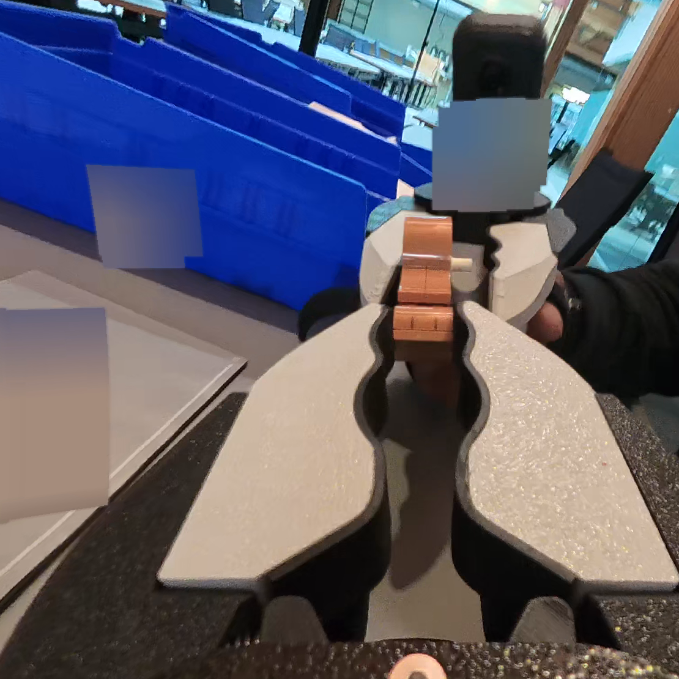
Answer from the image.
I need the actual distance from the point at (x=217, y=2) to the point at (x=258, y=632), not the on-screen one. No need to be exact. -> roughly 5.38 meters
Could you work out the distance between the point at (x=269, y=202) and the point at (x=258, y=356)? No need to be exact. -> roughly 0.10 meters
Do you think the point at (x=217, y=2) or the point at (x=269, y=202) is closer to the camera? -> the point at (x=269, y=202)
